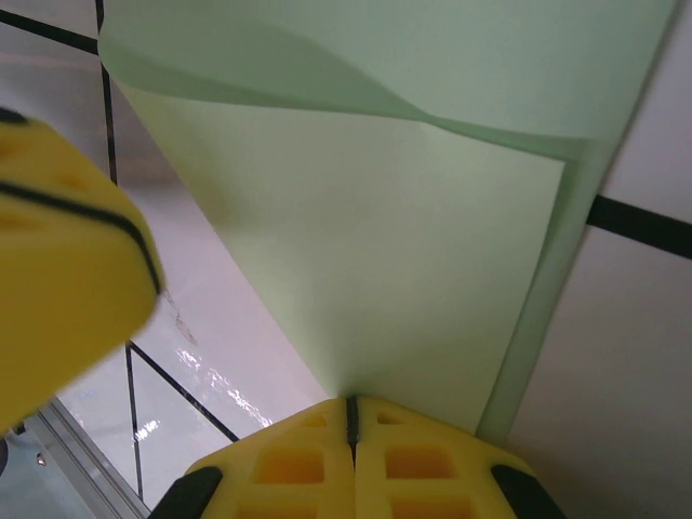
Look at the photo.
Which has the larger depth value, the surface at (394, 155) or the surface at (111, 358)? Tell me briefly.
The surface at (111, 358) sits farther back.
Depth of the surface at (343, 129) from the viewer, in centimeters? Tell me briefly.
That's 7.5 cm.
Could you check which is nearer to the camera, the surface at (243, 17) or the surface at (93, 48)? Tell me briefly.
the surface at (243, 17)
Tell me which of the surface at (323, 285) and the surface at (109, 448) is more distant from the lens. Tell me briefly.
The surface at (109, 448) is the farther one.
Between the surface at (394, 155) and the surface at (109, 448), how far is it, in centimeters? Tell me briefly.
About 22.3 cm, straight-line.
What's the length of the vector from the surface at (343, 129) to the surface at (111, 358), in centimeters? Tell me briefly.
Best guess: 15.5 cm.
